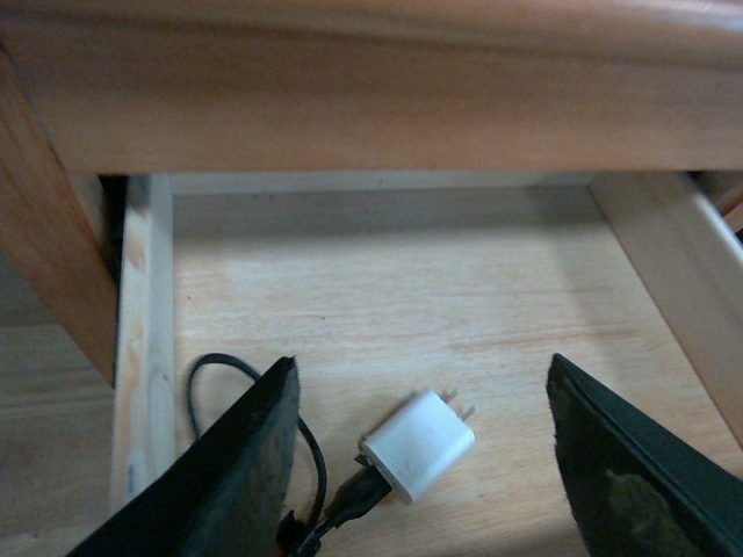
> Give the along-axis distance from the fingertip plane to the charger located at column 424, row 438. Measure in centimeters. Format: JSON
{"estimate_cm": 9.3}
> Work out how much the end effector should move sideways and vertically to point at the charger located at column 424, row 438. Measure in centimeters. Format: JSON Use signs: + is right and down.
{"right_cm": 1.9, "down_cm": 12.2}
> Would you say the drawer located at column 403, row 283 is less than 30 cm from the gripper's fingertips? Format: JSON
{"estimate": true}
